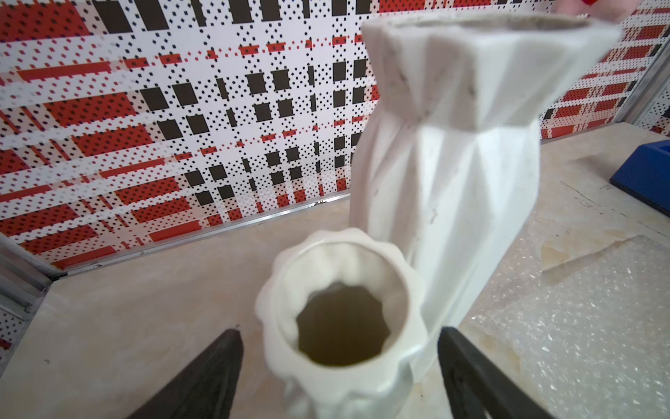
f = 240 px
- Along the approach axis, how far is the bubble wrap sheet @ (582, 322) ahead of the jaws in centimeters?
= 10.0
- How far the fingers are from the short white ribbed vase @ (366, 389) in centimeters?
= 4.0
- How far apart sideways are the gripper tips and the bubble wrap sheet, and in what direction in centimeters?
= right 24.8
